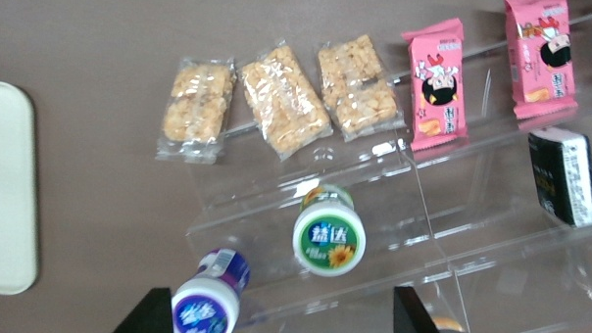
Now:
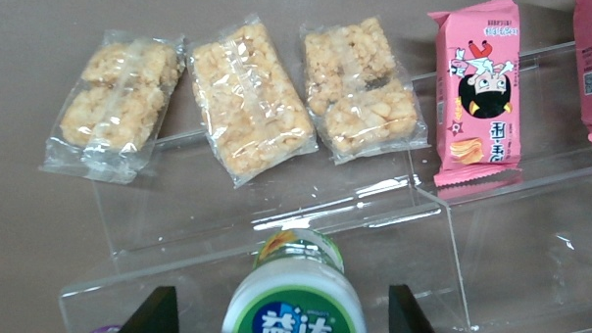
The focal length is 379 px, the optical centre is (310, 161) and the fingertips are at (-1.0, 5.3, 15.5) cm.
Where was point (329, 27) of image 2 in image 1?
[335, 44]
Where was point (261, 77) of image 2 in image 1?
[291, 86]
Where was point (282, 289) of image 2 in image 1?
[321, 216]
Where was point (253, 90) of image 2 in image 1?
[287, 95]
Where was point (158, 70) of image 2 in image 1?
[221, 85]
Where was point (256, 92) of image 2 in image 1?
[289, 96]
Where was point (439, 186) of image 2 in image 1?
[414, 150]
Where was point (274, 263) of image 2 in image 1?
[318, 205]
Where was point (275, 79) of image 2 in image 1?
[301, 87]
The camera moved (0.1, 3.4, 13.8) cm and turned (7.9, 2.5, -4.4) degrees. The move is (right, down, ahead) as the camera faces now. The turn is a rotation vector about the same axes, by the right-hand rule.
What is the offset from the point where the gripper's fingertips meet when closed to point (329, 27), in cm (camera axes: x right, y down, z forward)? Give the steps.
Match in image 1: (335, 44)
Lens distortion: small
Without the rotation = (335, 44) rotated by (-7.9, -2.5, 4.4) degrees = (325, 101)
Shift in y = 101 - 27 = 74 px
Pixels from centre = 101 - 161 = -60 px
Depth = (focal length · move down - pixels from centre · move ahead) / shift = (379 · 3.4 - (-60) · 13.8) / 74 = (1288.6 - (-828)) / 74 = 2116.6 / 74 = 28.6 cm
Right of the camera = (x - centre x) · depth / focal length = (329 - 310) · 28.6 / 379 = 1.4 cm
Down from the camera = (y - centre y) · depth / focal length = (27 - 161) · 28.6 / 379 = -10.1 cm
Offset = (right, down, depth) - fingertips = (1.4, -10.1, 28.6) - (-1.0, 5.3, 15.5) = (2.4, -15.4, 13.1) cm
Between the fingers? no
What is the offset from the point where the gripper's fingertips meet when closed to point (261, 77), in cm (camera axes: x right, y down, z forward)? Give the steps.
Match in image 1: (291, 86)
Lens distortion: small
Without the rotation = (291, 86) rotated by (-7.9, -2.5, 4.4) degrees = (279, 137)
Shift in y = 137 - 77 = 60 px
Pixels from centre = 137 - 161 = -24 px
Depth = (focal length · move down - pixels from centre · move ahead) / shift = (379 · 3.4 - (-24) · 13.8) / 60 = (1288.6 - (-331.2)) / 60 = 1619.8 / 60 = 27.0 cm
Right of the camera = (x - centre x) · depth / focal length = (261 - 310) · 27.0 / 379 = -3.5 cm
Down from the camera = (y - centre y) · depth / focal length = (77 - 161) · 27.0 / 379 = -6.0 cm
Offset = (right, down, depth) - fingertips = (-3.5, -6.0, 27.0) - (-1.0, 5.3, 15.5) = (-2.5, -11.3, 11.5) cm
Between the fingers? no
